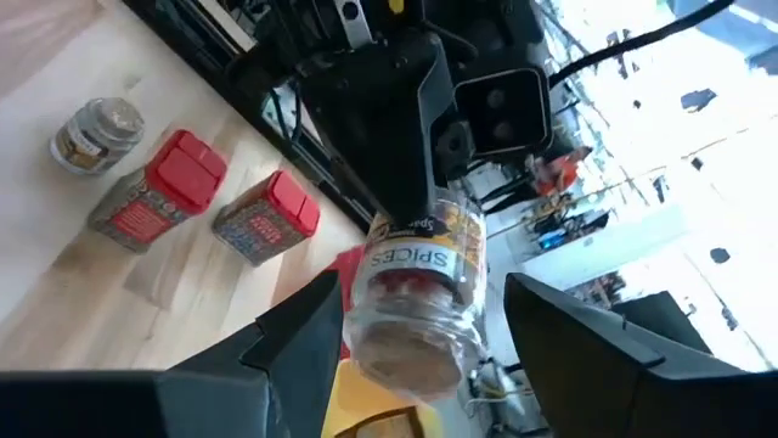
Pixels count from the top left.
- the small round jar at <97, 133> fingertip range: 0.302 meters
